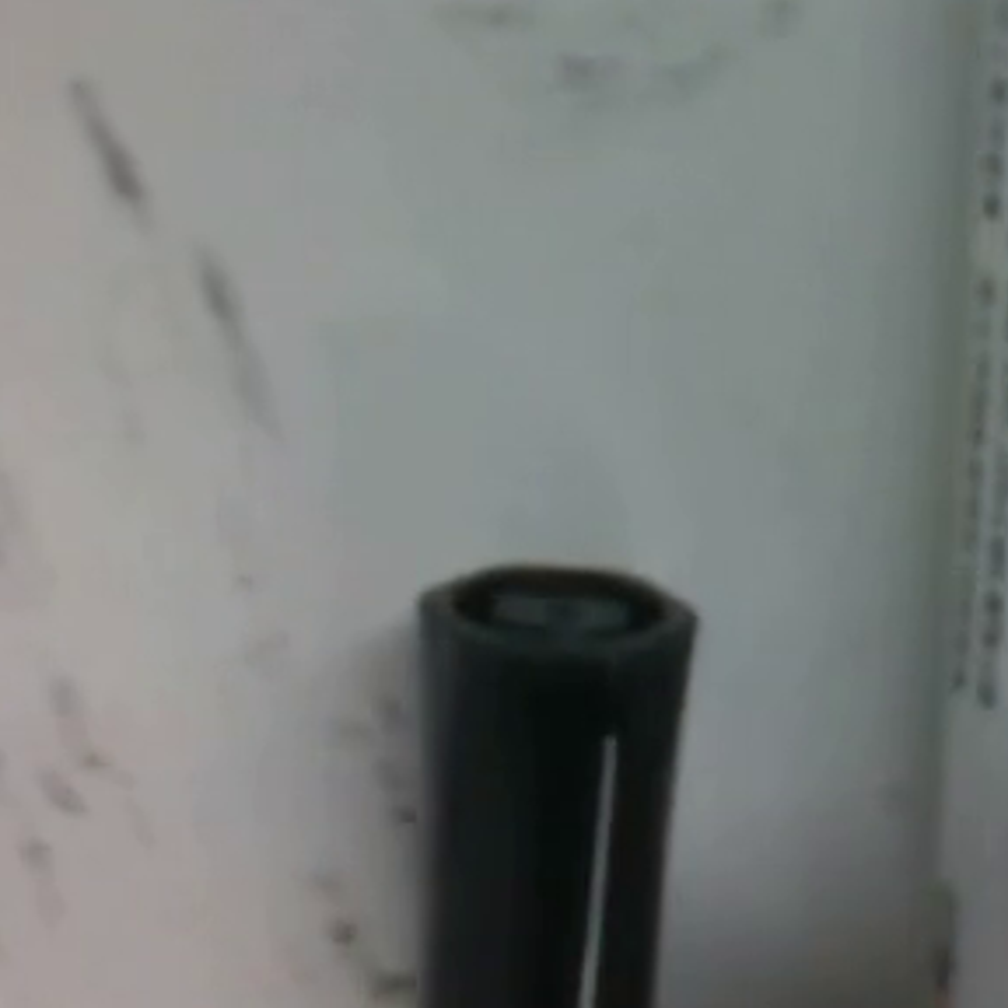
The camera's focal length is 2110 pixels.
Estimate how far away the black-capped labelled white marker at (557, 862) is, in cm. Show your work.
True size ~ 1.4 cm
Endpoints: (425, 862), (663, 862)
Size in the image = 663 - 425 = 238 px
Distance from the camera = focal length * true size / size in the image = 2110 * 1.4 / 238 = 12.4 cm
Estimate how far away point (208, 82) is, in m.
0.126
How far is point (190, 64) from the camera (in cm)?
12.6
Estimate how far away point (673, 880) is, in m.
0.136
